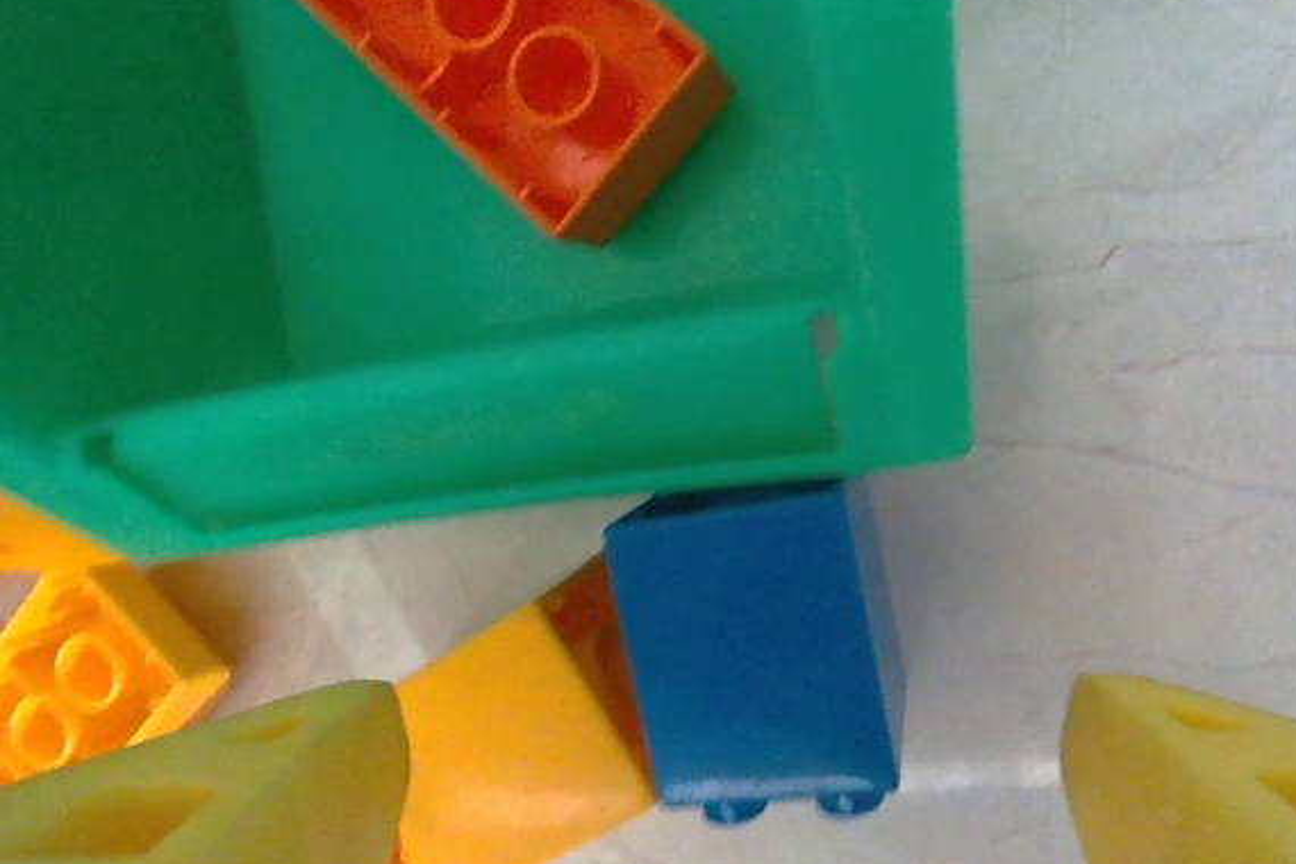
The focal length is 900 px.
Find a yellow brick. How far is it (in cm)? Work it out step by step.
Pixel: (512, 751)
Edge pixels: (465, 644), (573, 846)
Apparent span = sqrt((573 - 465)^2 + (846 - 644)^2) = 229 px
Physical span: about 3.1 cm
Depth = focal length * physical span / apparent span = 900 * 3.1 / 229 = 12.2 cm
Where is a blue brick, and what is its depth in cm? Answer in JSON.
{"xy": [751, 644], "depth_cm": 11.1}
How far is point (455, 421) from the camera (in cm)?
10.6
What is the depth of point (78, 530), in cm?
12.1
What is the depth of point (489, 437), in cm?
10.7
